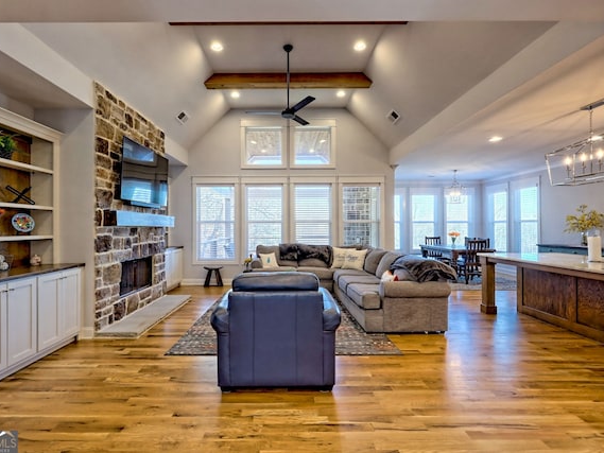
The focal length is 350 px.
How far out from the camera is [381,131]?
7.32 metres

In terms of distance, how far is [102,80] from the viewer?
156 inches

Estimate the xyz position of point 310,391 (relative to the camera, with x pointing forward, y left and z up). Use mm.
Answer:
(2699, -63, -1279)

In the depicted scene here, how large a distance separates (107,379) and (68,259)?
1.72m

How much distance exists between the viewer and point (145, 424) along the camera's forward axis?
7.30ft

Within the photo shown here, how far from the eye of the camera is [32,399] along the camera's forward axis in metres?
2.53

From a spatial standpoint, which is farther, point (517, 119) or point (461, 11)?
point (517, 119)

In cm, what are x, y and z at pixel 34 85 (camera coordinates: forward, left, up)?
(322, 254, 134)

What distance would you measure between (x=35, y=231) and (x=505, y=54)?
5.35 m

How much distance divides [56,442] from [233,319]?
1.26 meters

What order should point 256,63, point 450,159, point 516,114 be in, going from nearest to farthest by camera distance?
point 516,114
point 256,63
point 450,159

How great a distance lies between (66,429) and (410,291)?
3.51 metres

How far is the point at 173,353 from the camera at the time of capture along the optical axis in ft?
11.3

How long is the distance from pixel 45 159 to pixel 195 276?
429 cm

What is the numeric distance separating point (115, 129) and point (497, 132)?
5.27 metres

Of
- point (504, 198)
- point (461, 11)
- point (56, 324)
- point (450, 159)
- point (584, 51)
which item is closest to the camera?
point (461, 11)

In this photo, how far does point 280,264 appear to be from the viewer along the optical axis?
22.4 feet

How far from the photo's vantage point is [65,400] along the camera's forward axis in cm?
253

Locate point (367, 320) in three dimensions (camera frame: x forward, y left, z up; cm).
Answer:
(423, -79, -114)

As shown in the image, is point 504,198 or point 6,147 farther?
point 504,198

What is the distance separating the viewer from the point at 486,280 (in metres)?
5.24

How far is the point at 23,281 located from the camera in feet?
9.82

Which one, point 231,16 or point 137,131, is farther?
point 137,131
